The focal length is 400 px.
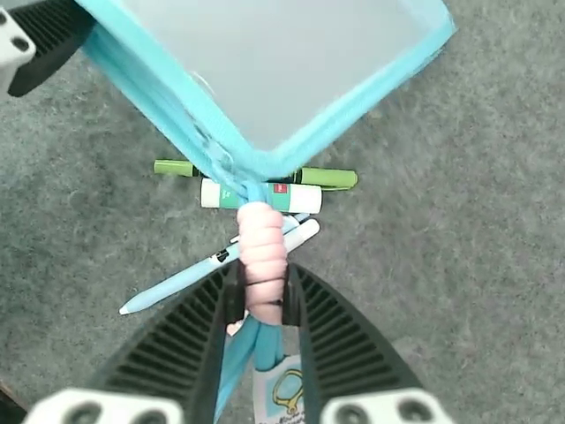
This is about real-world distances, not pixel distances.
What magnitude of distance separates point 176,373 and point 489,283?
300 millimetres

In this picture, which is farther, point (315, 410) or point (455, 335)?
point (455, 335)

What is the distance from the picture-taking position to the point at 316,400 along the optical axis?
0.081m

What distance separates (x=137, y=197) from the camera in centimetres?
28.0

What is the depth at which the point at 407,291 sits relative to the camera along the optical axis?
0.309 m

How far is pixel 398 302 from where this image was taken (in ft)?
1.010

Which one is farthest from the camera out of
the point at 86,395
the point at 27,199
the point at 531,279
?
the point at 531,279

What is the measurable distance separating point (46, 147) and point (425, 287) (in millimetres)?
292

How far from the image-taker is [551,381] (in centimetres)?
32.8

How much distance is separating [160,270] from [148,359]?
0.666ft

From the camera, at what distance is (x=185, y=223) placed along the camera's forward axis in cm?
28.5

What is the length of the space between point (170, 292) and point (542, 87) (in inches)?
12.92

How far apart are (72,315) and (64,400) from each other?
0.760 feet

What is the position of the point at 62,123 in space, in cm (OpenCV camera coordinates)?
(-14.6, -5.7, 27.3)

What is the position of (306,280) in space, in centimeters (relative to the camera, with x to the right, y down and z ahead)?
(0.9, 2.3, 12.5)

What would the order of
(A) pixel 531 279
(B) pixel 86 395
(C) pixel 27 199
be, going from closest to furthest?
(B) pixel 86 395, (C) pixel 27 199, (A) pixel 531 279

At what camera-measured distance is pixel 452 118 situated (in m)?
0.311

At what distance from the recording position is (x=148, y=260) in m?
0.282

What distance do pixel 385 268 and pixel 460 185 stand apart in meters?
0.088

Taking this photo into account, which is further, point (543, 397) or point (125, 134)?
point (543, 397)

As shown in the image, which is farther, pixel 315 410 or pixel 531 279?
pixel 531 279

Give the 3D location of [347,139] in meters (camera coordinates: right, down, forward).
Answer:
(0.052, -0.051, 0.300)

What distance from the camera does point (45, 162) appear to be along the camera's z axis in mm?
272
